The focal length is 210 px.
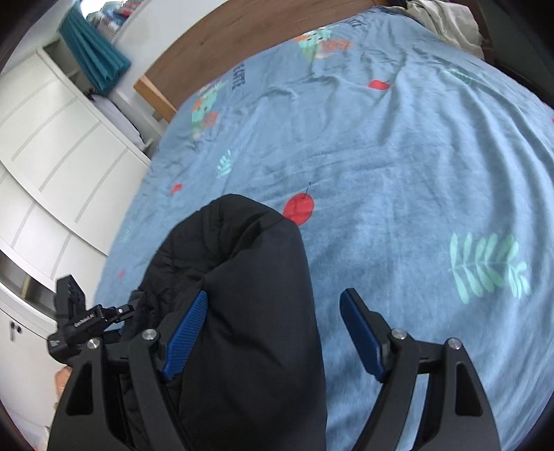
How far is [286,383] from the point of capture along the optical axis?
0.325ft

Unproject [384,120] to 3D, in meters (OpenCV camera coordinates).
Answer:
(0.153, -0.156, 0.235)

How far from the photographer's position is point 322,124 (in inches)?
12.11

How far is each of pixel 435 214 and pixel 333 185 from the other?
11.6cm

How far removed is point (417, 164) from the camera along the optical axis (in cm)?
17.9

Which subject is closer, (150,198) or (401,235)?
(401,235)

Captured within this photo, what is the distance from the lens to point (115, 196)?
1.000 meters

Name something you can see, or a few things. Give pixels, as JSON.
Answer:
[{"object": "wardrobe", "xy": [52, 146]}]

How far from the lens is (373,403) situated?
101 mm

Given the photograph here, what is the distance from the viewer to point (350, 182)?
0.216 metres

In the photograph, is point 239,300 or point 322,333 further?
point 322,333

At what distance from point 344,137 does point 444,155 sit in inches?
5.49

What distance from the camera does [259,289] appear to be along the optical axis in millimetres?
121

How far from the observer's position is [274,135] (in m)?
0.377

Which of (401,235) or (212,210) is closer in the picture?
(401,235)

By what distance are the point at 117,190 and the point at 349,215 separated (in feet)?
4.394

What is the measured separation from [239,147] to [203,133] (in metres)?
0.357

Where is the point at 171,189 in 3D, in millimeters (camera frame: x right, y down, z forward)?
(-297, -128, 553)
